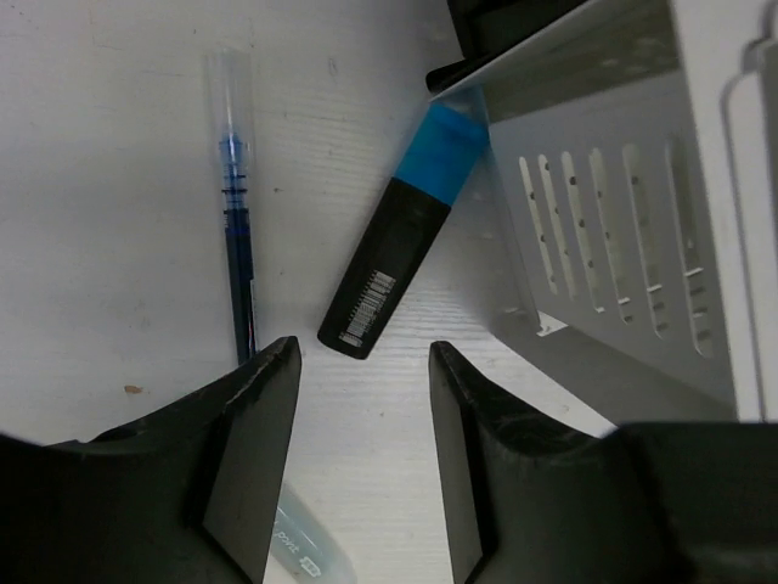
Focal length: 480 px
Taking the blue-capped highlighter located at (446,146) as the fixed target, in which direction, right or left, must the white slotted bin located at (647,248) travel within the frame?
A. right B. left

B. left

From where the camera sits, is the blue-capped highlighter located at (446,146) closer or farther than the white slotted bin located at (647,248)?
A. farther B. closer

A. farther

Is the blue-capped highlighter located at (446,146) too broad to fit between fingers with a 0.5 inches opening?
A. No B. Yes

B. Yes

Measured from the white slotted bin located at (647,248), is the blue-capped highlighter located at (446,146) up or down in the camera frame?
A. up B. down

A. up

